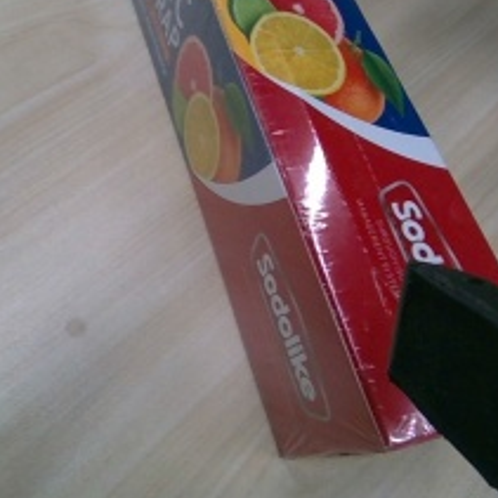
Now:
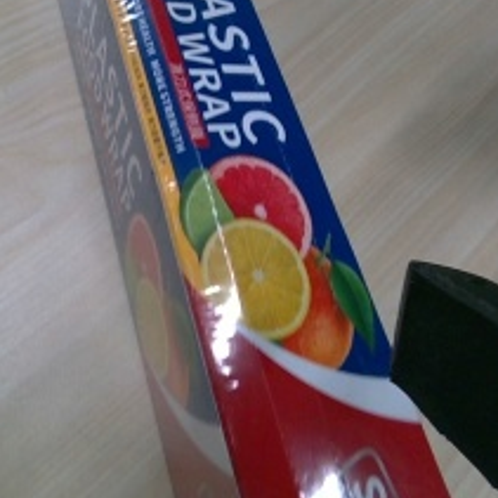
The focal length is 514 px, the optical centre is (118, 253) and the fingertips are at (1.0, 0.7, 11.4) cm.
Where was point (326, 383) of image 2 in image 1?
[365, 131]
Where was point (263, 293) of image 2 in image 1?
[304, 63]
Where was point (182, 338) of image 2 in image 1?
[234, 115]
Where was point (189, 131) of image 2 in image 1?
out of view
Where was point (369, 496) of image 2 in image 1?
[406, 213]
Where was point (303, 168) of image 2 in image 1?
out of view
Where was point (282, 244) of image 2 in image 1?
[318, 32]
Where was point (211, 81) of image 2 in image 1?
out of view
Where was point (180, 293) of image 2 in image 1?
[232, 73]
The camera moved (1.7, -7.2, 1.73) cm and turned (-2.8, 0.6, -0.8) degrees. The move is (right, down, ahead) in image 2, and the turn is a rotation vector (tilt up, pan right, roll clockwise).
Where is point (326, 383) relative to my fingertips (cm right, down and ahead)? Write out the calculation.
Same point in image 1: (365, 131)
Lens distortion: small
Without the rotation = (365, 131) rotated by (2.8, -0.6, 0.8) degrees = (363, 108)
Disparity in y = 108 - 383 = -275 px
Pixels from centre = 108 - 253 = -145 px
Depth = (focal length · move down - pixels from centre · move ahead) / disparity = (514 · (-7.2) - (-145) · 1.73) / (-275) = (-3700.8 - (-250.85)) / (-275) = -3449.95 / (-275) = 12.5 cm
Right of the camera = (x - centre x) · depth / focal length = (326 - 118) · 12.5 / 514 = 5.1 cm
Down from the camera = (y - centre y) · depth / focal length = (383 - 253) · 12.5 / 514 = 3.2 cm
Offset = (right, down, depth) - fingertips = (5.1, 3.2, 12.5) - (1.0, 0.7, 11.4) = (4.1, 2.5, 1.1) cm
Between the fingers? no
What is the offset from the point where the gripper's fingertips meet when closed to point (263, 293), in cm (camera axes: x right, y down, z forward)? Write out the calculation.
Same point in image 1: (304, 63)
Lens distortion: small
Without the rotation = (304, 63) rotated by (2.8, -0.6, 0.8) degrees = (304, 37)
Disparity in y = 37 - 293 = -256 px
Pixels from centre = 37 - 253 = -216 px
Depth = (focal length · move down - pixels from centre · move ahead) / disparity = (514 · (-7.2) - (-216) · 1.73) / (-256) = (-3700.8 - (-373.68)) / (-256) = -3327.12 / (-256) = 13.0 cm
Right of the camera = (x - centre x) · depth / focal length = (263 - 118) · 13.0 / 514 = 3.7 cm
Down from the camera = (y - centre y) · depth / focal length = (293 - 253) · 13.0 / 514 = 1.0 cm
Offset = (right, down, depth) - fingertips = (3.7, 1.0, 13.0) - (1.0, 0.7, 11.4) = (2.7, 0.3, 1.6) cm
Between the fingers? maybe
